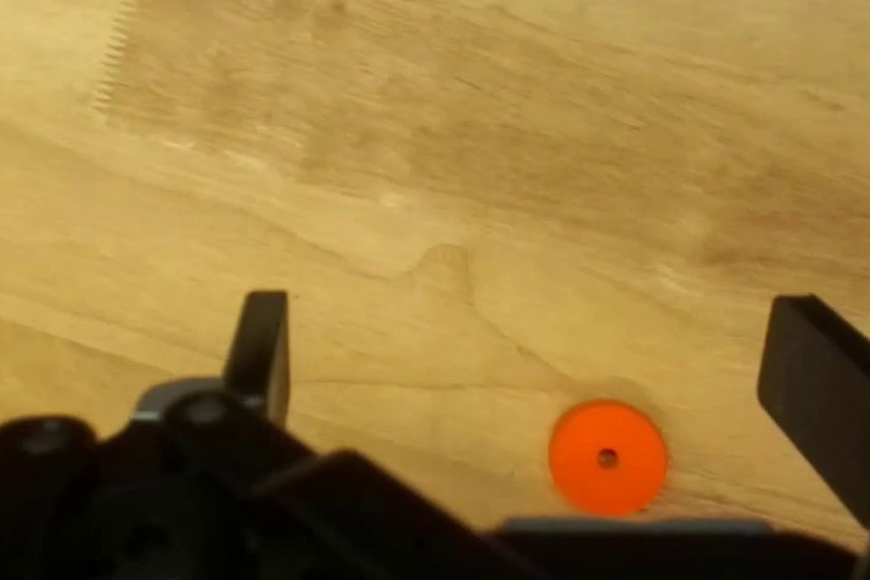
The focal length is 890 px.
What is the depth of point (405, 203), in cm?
30.7
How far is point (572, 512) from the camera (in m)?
0.298
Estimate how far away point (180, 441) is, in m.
0.109
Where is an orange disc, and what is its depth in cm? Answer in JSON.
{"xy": [605, 443], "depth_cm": 28.8}
